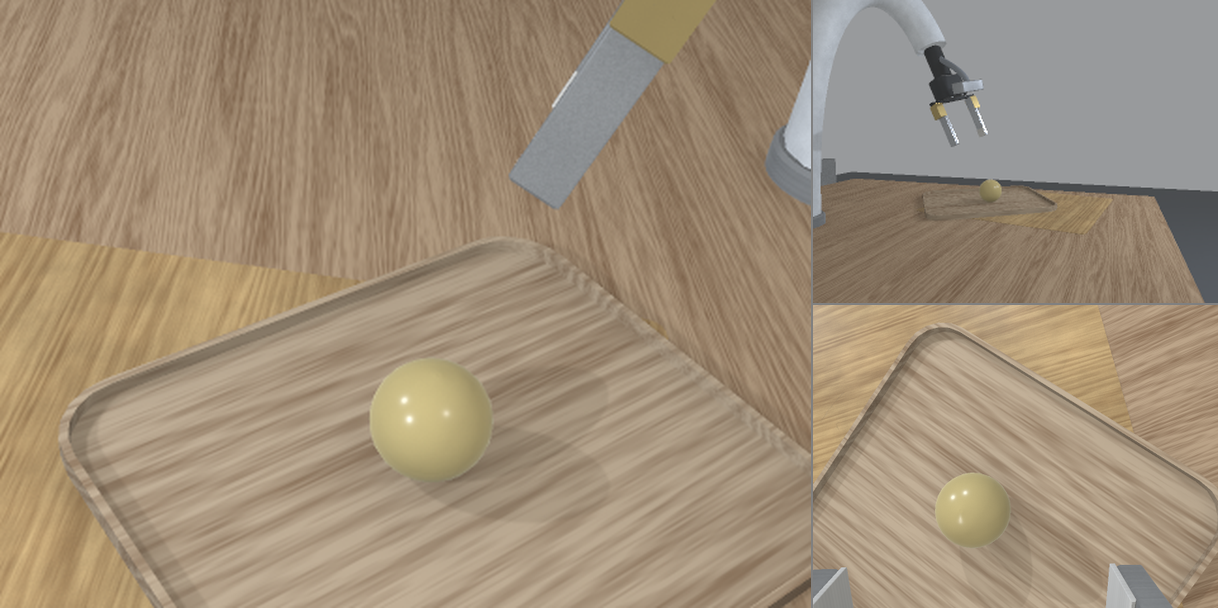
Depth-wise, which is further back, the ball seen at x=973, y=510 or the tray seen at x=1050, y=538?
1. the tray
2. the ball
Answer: 1
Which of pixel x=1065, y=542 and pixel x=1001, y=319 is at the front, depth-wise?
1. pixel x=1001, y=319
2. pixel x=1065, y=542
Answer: 2
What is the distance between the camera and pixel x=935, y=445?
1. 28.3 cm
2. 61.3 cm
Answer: 1
